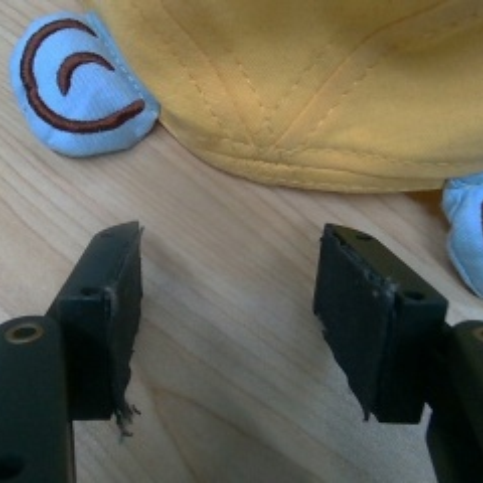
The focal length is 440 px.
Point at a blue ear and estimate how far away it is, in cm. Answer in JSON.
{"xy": [91, 109], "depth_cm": 11.9}
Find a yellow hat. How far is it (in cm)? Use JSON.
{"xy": [325, 95], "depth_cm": 10.2}
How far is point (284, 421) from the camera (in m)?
0.100
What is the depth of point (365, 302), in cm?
7.5
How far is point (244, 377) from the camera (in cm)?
10.4
